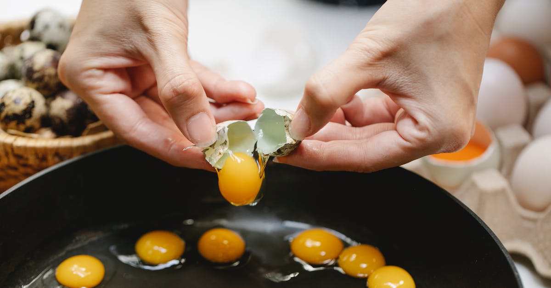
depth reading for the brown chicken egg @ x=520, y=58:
18.5 in
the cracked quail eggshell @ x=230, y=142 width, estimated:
1.0 in
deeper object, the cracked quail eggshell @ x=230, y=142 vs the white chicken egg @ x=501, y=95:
the white chicken egg
